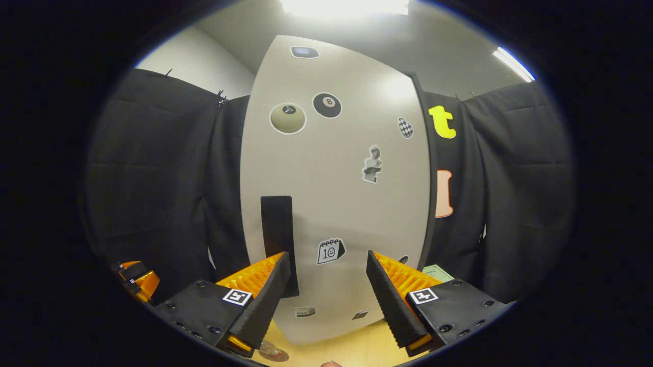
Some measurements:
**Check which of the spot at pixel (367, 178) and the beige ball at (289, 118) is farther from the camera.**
the spot at pixel (367, 178)

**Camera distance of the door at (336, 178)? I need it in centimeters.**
approximately 21.2 cm

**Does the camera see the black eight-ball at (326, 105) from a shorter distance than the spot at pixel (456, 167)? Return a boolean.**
true

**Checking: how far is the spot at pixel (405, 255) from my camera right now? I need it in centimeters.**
approximately 28.5 cm

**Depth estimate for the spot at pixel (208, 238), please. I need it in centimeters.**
approximately 58.7 cm

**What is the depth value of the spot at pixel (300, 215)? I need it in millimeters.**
approximately 192 mm

